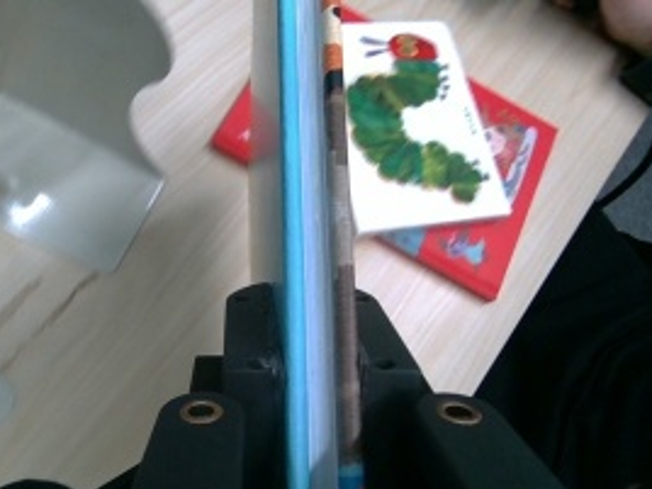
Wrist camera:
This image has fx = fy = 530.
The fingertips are ten inches off the tabletop.
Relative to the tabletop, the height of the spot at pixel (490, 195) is one inch.
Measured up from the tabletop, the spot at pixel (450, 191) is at one inch.
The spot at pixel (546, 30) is zero inches above the tabletop.
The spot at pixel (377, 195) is one inch above the tabletop.
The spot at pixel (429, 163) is one inch above the tabletop.
